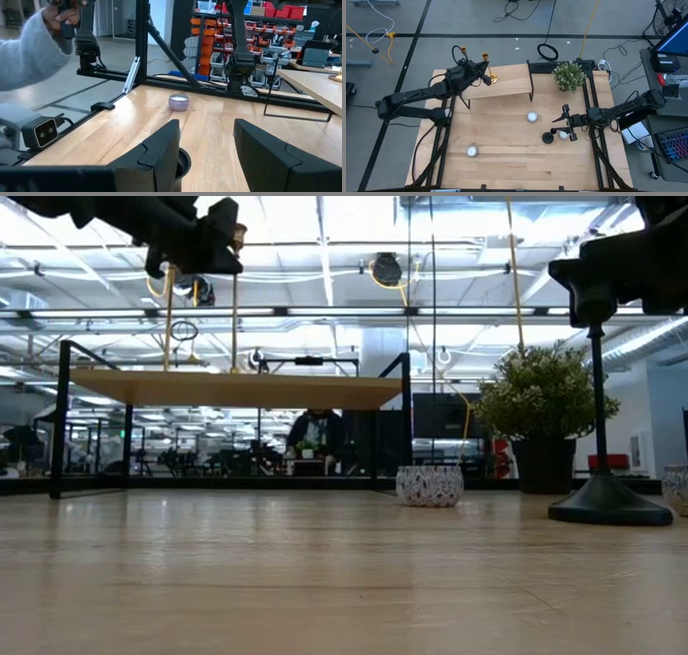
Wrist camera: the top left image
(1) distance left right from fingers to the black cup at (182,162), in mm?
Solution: 14 left
